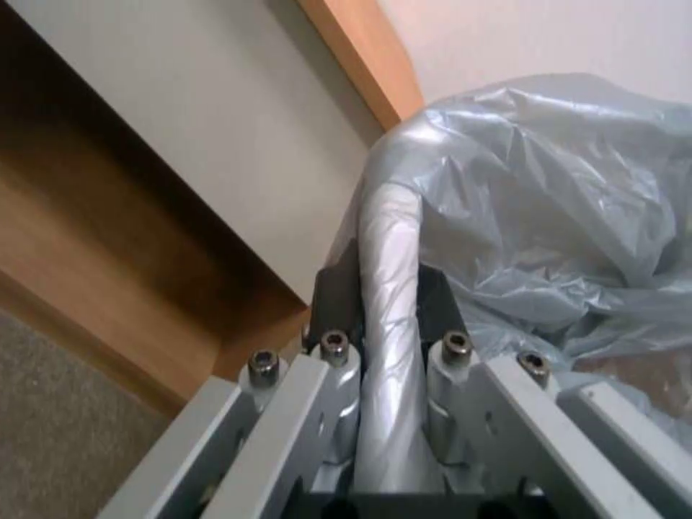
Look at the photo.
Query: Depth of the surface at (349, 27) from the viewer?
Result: 0.23 meters
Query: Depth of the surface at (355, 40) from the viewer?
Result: 0.22 meters
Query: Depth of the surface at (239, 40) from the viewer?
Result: 0.23 meters
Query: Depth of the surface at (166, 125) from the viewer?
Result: 0.26 meters
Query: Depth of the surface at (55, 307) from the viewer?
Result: 0.37 meters
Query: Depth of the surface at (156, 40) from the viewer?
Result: 0.23 meters
